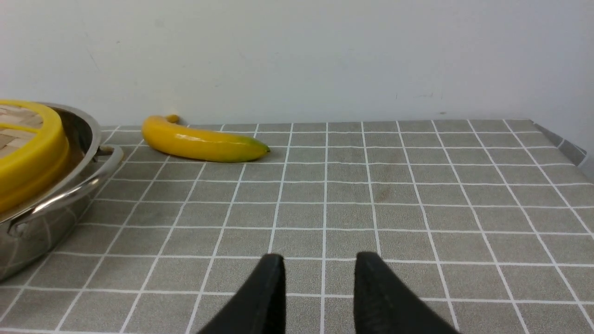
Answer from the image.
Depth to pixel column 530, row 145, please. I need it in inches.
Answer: 19.5 in
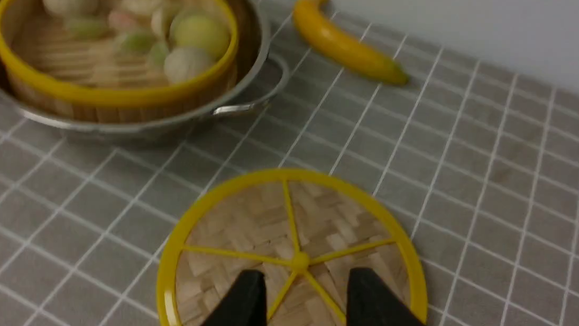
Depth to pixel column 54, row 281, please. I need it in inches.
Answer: 15.0 in
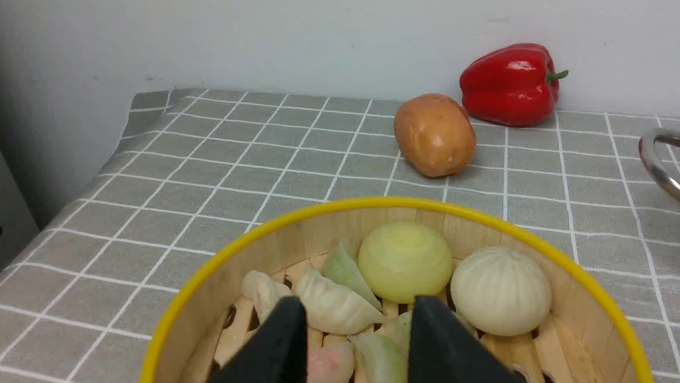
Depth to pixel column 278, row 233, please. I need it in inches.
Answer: 13.1 in
